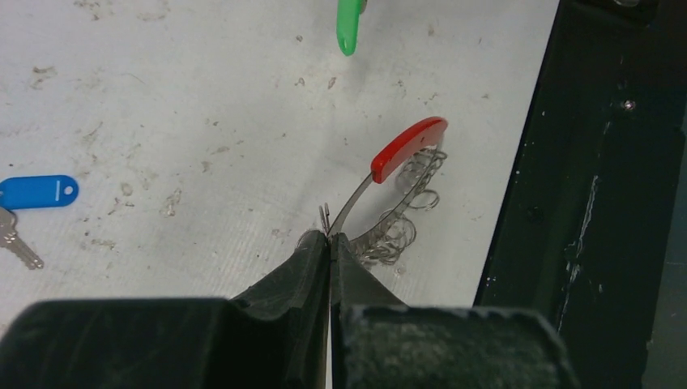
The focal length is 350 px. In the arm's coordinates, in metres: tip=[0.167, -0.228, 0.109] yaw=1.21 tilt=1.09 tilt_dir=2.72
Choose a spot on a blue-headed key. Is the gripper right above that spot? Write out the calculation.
Blue-headed key: pixel (36, 192)
Going straight down, the gripper lands at: (319, 251)
Error right in the image ≈ -0.191 m
Error up in the image ≈ 0.035 m
Image right, in the arm's axes = (cos(yaw), sin(yaw)) = (cos(1.21), sin(1.21)) = (0.353, 0.936)
Image up, in the arm's axes = (-sin(yaw), cos(yaw)) = (-0.936, 0.353)
Move = error right × image right + error up × image up = -0.191 × (0.353, 0.936) + 0.035 × (-0.936, 0.353) = (-0.100, -0.166) m
New position = tip + move = (0.167, -0.228) + (-0.100, -0.166) = (0.067, -0.394) m
Length of the move = √((-0.100)² + (-0.166)²) = 0.194 m
Lined up (within 0.02 m)? 0.194 ≥ 0.02, so no
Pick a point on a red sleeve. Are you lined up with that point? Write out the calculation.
Red sleeve: pixel (409, 145)
Going straight down, the gripper lands at: (319, 251)
Error right in the image ≈ 0.037 m
Error up in the image ≈ 0.045 m
Image right, in the arm's axes = (cos(yaw), sin(yaw)) = (cos(1.21), sin(1.21)) = (0.353, 0.936)
Image up, in the arm's axes = (-sin(yaw), cos(yaw)) = (-0.936, 0.353)
Move = error right × image right + error up × image up = 0.037 × (0.353, 0.936) + 0.045 × (-0.936, 0.353) = (-0.029, 0.051) m
New position = tip + move = (0.167, -0.228) + (-0.029, 0.051) = (0.138, -0.177) m
Length of the move = √((-0.029)² + 0.051²) = 0.059 m
Lined up (within 0.02 m)? 0.059 ≥ 0.02, so no
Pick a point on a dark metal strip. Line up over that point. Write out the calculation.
Dark metal strip: pixel (583, 203)
Going straight down, the gripper lands at: (319, 251)
Error right in the image ≈ 0.207 m
Error up in the image ≈ 0.041 m
Image right, in the arm's axes = (cos(yaw), sin(yaw)) = (cos(1.21), sin(1.21)) = (0.353, 0.936)
Image up, in the arm's axes = (-sin(yaw), cos(yaw)) = (-0.936, 0.353)
Move = error right × image right + error up × image up = 0.207 × (0.353, 0.936) + 0.041 × (-0.936, 0.353) = (0.035, 0.208) m
New position = tip + move = (0.167, -0.228) + (0.035, 0.208) = (0.202, -0.020) m
Length of the move = √(0.035² + 0.208²) = 0.211 m
Lined up before moving (within 0.02 m)? 0.211 ≥ 0.02, so no
